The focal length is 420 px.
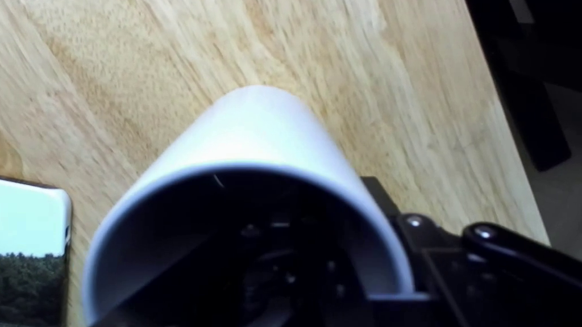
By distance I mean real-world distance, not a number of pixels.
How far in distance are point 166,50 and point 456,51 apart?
0.145 meters

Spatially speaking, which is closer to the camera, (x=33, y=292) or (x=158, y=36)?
(x=158, y=36)

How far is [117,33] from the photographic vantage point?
0.664 feet

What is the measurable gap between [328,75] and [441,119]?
2.54 inches

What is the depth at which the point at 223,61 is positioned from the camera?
0.686 ft

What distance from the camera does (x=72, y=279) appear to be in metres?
0.253

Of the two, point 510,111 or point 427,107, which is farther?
point 510,111

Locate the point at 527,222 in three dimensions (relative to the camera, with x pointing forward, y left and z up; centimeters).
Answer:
(24.8, -13.5, -3.3)

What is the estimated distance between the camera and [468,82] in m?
0.218

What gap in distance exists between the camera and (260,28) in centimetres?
20.4

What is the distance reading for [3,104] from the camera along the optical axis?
212 millimetres

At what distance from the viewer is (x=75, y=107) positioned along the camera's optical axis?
21.5 centimetres

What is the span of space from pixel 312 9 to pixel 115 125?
0.120 metres

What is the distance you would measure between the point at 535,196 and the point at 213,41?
1044mm

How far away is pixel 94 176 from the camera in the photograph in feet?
0.752

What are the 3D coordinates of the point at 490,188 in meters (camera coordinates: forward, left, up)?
(0.240, -0.111, -0.014)

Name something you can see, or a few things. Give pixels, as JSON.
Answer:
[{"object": "mug", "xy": [259, 125]}]

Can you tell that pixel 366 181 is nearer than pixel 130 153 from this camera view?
Yes
